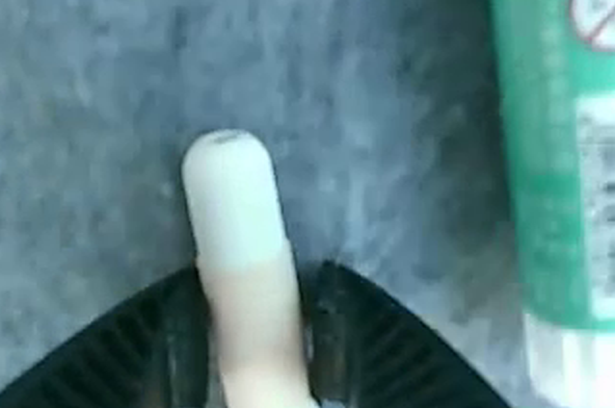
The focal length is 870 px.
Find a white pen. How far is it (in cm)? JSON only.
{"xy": [238, 228], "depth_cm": 10.8}
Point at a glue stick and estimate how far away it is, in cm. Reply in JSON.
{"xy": [583, 51], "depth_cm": 9.5}
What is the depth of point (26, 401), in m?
0.094
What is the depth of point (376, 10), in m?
0.109
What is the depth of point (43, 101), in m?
0.109
